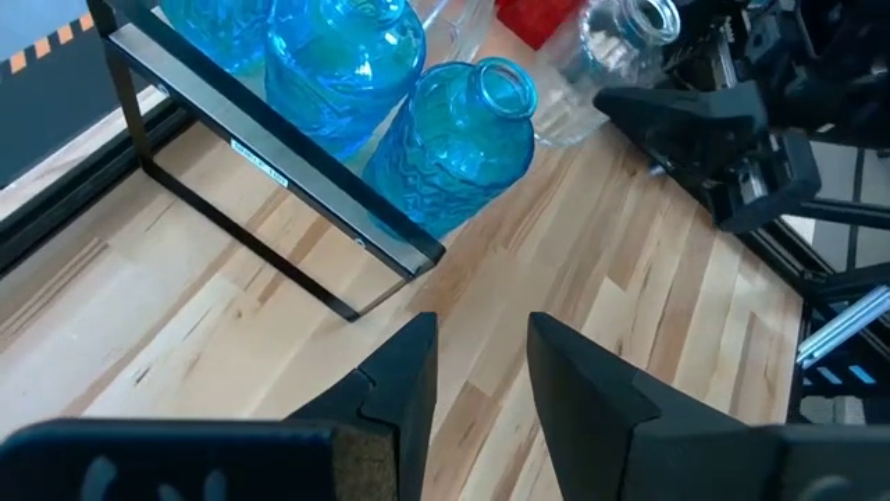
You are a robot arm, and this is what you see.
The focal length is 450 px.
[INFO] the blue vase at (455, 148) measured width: 2 inches
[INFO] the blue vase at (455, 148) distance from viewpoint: 7 inches
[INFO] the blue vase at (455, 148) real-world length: 3 inches
